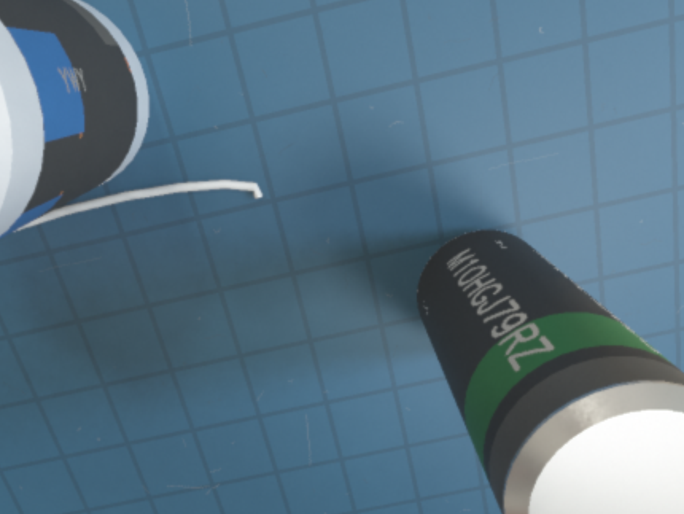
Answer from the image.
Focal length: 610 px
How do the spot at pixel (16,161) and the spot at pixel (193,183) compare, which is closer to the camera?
In this photo, of the spot at pixel (16,161) and the spot at pixel (193,183), the one closer to the camera is the spot at pixel (16,161).

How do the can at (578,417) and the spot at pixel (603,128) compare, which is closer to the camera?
In this photo, of the can at (578,417) and the spot at pixel (603,128), the one closer to the camera is the can at (578,417).

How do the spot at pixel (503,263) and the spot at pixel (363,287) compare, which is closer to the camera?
In this photo, of the spot at pixel (503,263) and the spot at pixel (363,287), the one closer to the camera is the spot at pixel (503,263).

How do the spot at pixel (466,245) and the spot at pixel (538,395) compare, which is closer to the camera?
In this photo, of the spot at pixel (466,245) and the spot at pixel (538,395), the one closer to the camera is the spot at pixel (538,395).

